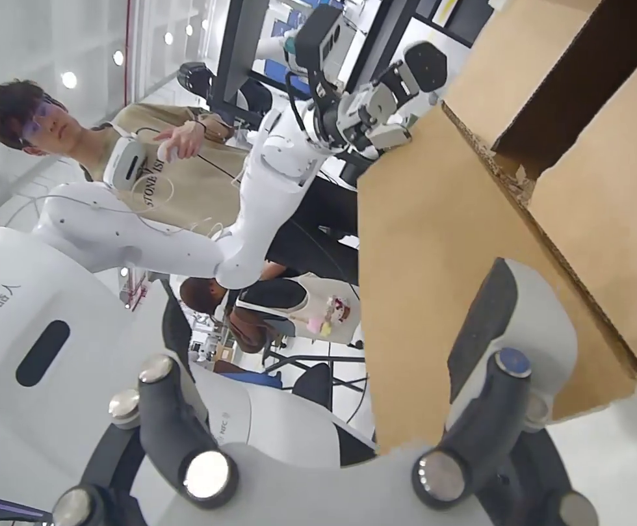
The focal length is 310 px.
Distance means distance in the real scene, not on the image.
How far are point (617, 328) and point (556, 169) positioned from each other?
0.084 metres

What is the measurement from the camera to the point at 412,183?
11.18 inches

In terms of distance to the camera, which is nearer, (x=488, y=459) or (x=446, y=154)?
(x=488, y=459)

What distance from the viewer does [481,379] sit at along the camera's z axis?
72 millimetres

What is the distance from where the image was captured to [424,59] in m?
0.339

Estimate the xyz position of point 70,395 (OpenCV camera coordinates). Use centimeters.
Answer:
(-24.3, 13.1, 32.1)

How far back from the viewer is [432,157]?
275mm

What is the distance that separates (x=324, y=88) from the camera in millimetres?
396

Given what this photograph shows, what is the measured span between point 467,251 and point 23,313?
408 mm

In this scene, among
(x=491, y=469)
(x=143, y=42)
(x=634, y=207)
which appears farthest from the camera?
(x=143, y=42)

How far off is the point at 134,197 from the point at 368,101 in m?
0.818

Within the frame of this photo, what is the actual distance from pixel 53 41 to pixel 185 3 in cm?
196.1

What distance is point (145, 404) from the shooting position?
0.246 feet

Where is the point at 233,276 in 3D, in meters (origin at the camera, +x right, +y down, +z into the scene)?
(-0.180, 0.035, 0.679)

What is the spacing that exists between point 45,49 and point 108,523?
486.4cm

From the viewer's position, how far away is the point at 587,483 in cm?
23.0

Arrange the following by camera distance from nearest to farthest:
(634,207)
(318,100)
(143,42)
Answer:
1. (634,207)
2. (318,100)
3. (143,42)

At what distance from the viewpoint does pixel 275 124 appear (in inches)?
19.05

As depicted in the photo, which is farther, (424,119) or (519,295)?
(424,119)

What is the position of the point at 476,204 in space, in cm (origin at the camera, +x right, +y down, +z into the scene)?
(10.7, -3.7, 20.4)

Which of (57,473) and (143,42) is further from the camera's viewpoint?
(143,42)

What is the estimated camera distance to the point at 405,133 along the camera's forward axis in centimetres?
31.8

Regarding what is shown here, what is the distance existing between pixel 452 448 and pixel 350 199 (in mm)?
1023
